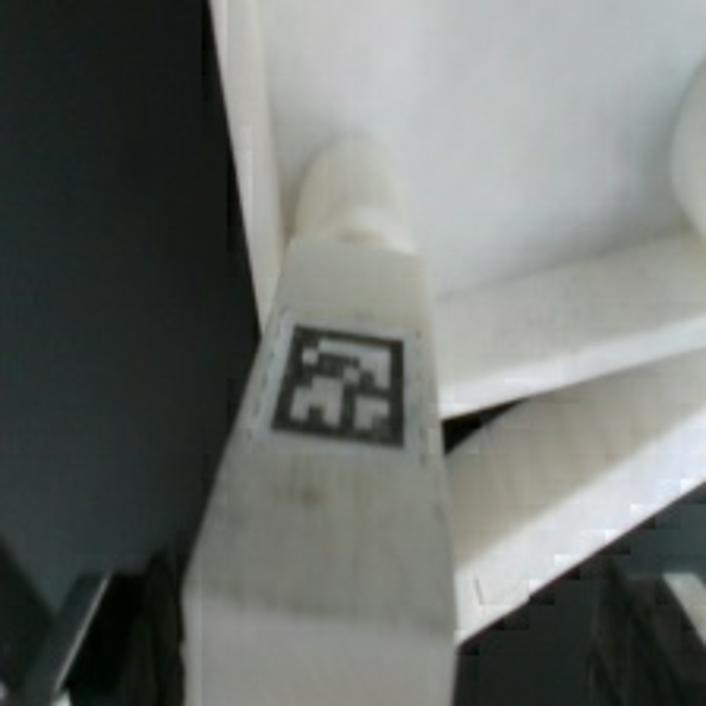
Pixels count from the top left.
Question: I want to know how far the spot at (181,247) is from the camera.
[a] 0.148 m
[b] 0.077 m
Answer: a

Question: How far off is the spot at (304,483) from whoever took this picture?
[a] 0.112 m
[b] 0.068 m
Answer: b

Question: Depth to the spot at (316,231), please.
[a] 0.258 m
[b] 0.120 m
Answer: b

